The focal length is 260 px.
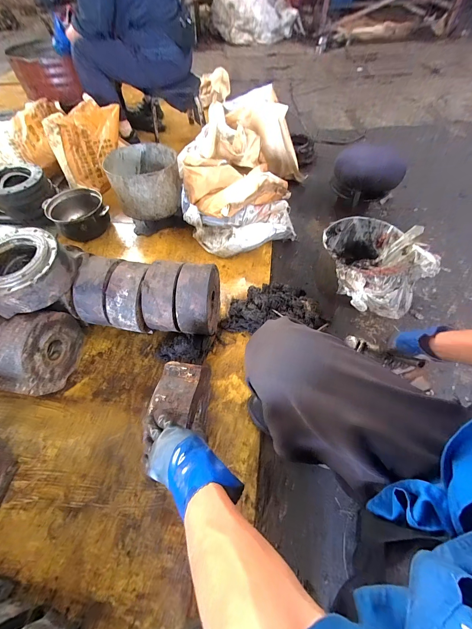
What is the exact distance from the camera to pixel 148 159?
1.150 meters

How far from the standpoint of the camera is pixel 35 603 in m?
0.541

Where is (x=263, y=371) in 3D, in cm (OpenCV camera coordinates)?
(3.4, 6.9, 31.4)

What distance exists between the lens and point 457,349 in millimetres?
517

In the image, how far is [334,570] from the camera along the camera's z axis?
1.842ft

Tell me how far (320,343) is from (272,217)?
866mm

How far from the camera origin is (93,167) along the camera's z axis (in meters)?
1.249

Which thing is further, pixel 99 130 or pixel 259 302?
pixel 99 130

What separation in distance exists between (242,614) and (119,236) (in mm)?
1279

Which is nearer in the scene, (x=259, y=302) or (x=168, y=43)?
(x=259, y=302)

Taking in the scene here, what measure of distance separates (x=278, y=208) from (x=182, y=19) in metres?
1.069

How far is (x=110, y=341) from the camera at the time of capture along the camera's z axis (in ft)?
2.919

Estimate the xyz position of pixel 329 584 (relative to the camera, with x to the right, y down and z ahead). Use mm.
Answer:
(199, 571, 548)

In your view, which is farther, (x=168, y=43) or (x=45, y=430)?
(x=168, y=43)

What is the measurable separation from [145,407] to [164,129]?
191.5 cm

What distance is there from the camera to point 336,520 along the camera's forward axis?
0.607 m

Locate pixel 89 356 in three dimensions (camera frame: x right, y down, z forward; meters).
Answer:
(-0.481, 0.138, 0.861)

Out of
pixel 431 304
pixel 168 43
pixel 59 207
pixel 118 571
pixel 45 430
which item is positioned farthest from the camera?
pixel 168 43

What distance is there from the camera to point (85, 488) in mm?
658

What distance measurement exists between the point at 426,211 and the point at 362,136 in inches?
36.76

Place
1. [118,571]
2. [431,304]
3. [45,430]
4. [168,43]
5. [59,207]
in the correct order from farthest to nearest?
[168,43] > [59,207] > [431,304] > [45,430] > [118,571]

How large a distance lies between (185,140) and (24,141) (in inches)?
36.46

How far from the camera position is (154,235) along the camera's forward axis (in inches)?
45.64
